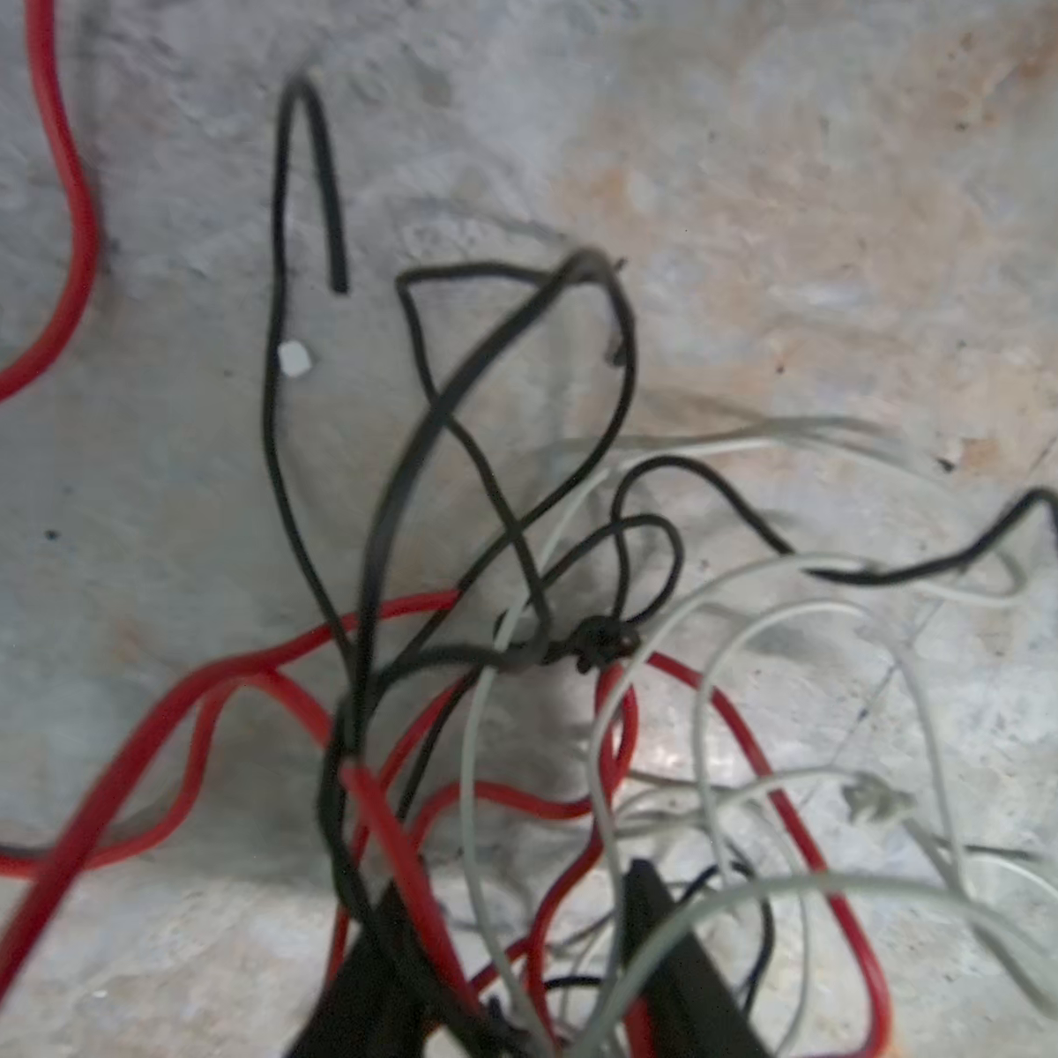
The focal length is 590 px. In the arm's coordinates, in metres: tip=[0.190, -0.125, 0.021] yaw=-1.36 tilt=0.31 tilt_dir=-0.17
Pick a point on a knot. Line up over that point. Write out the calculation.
Knot: pixel (601, 641)
Spot straight below the gripper: (505, 816)
Gap right in the picture ≈ 0.017 m
Gap up in the picture ≈ 0.031 m
Picture right, in the arm's axes = (cos(yaw), sin(yaw)) = (cos(-1.36), sin(-1.36)) = (0.209, -0.978)
Picture up, in the arm's axes = (-sin(yaw), cos(yaw)) = (0.978, 0.209)
Move = gap right × picture right + gap up × picture up = 0.017 × (0.209, -0.978) + 0.031 × (0.978, 0.209) = (0.034, -0.010) m
Goal = tip + move = (0.190, -0.125) + (0.034, -0.010) = (0.224, -0.135) m
Distance to move = √(0.034² + (-0.010)²) = 0.035 m
Lined up already (within 0.02 m)? 0.035 ≥ 0.02, so no
